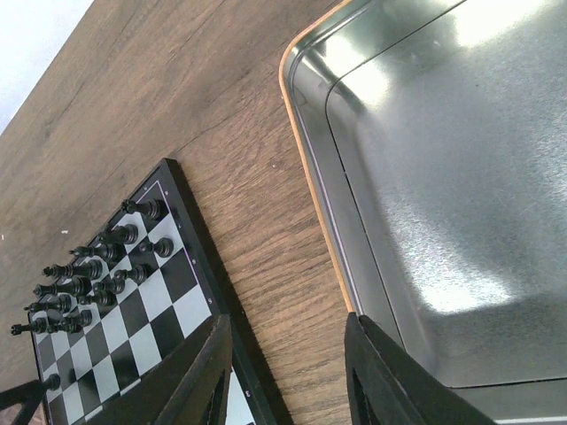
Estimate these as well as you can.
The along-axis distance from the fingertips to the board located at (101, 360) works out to 0.148 m.
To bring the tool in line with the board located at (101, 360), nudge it left.
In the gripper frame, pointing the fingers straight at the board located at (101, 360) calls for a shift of 0.165 m to the left and 0.179 m down.
